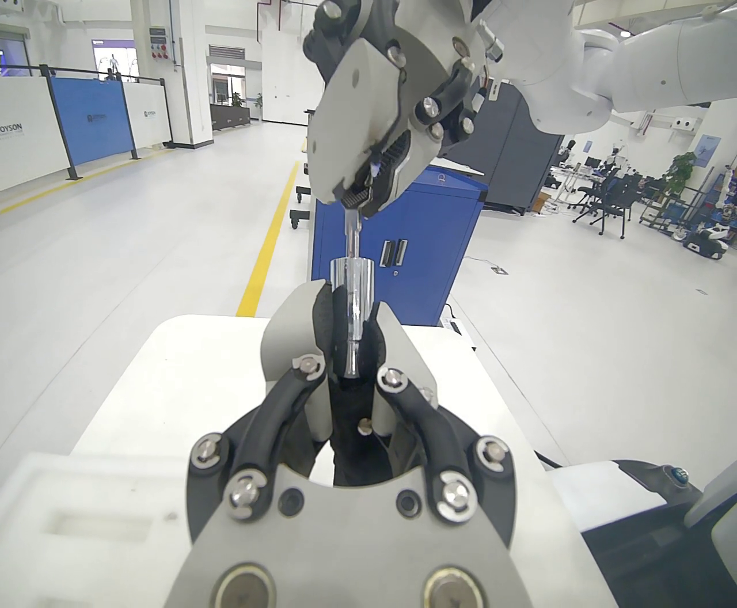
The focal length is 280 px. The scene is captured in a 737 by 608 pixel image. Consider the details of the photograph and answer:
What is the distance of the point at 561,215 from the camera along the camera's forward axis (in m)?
4.744

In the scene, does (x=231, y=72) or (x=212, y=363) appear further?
(x=231, y=72)

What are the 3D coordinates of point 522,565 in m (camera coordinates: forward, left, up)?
(0.265, -0.178, -0.269)

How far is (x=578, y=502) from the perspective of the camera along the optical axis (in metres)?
0.548

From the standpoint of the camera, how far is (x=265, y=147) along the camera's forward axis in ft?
17.827

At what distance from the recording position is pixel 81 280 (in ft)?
4.920

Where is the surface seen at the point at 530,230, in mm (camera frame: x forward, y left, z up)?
(3709, -2440, 1084)

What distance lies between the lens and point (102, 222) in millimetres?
2152

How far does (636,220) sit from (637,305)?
15.891 feet

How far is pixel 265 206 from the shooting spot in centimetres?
292.9

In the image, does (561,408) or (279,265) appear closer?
(561,408)

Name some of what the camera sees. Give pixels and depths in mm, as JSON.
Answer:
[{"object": "blue cabinet", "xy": [403, 253], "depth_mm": 1091}, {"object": "chrome lock cylinder", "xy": [352, 288], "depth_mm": 117}, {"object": "silver key", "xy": [351, 230], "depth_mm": 123}]

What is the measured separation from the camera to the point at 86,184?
2895mm

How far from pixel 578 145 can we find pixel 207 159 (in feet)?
23.919

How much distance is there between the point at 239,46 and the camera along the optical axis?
17.408 ft

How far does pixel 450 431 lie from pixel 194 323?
0.538m

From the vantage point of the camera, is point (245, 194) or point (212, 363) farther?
point (245, 194)

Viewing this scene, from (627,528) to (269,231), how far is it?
8.412ft
